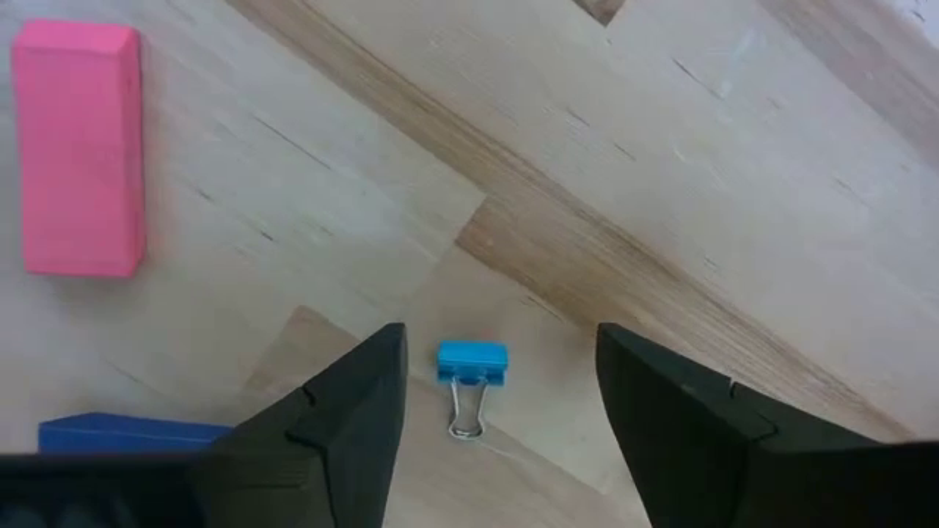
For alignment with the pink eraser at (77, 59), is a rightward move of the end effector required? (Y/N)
N

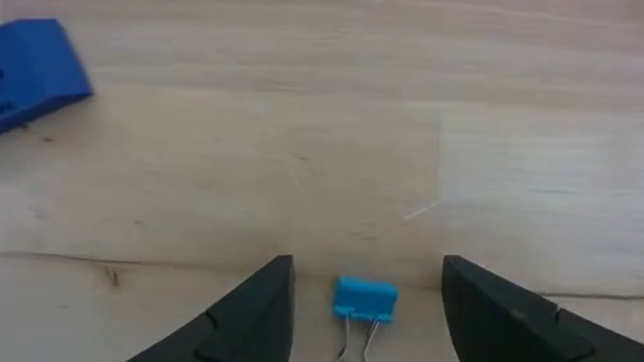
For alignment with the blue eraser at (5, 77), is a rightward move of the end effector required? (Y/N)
N

